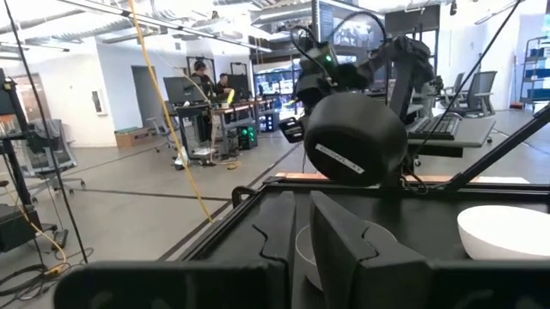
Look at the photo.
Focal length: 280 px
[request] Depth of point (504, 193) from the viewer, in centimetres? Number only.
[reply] 67.3
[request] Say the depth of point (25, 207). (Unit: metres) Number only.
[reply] 2.503
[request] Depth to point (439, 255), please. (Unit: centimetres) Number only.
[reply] 48.6
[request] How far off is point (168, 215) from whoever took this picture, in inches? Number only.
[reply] 122.9
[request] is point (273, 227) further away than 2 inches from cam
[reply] yes
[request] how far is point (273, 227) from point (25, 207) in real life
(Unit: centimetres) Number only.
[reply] 336.8
